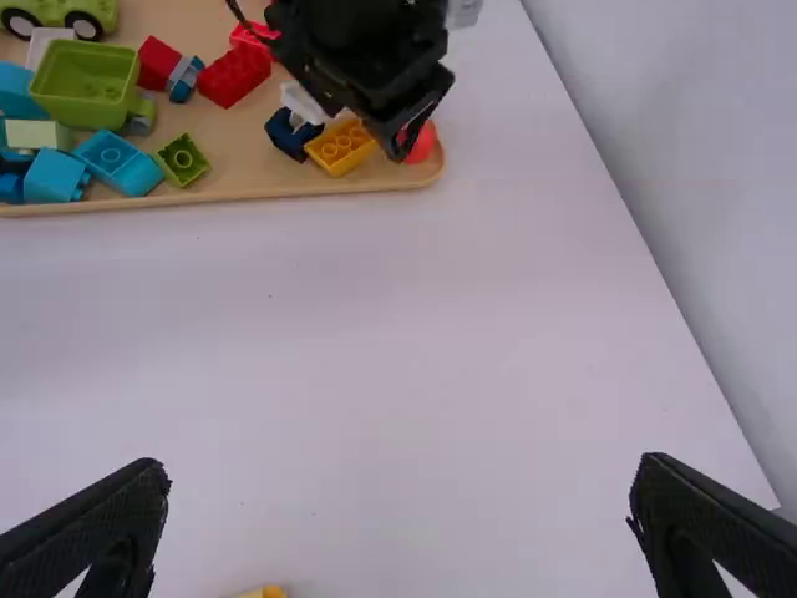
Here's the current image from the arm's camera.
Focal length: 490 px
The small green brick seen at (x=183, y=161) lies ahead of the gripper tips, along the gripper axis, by 13.0in.
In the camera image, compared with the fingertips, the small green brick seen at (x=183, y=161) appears higher.
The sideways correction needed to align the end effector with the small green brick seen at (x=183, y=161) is 6.9in left.
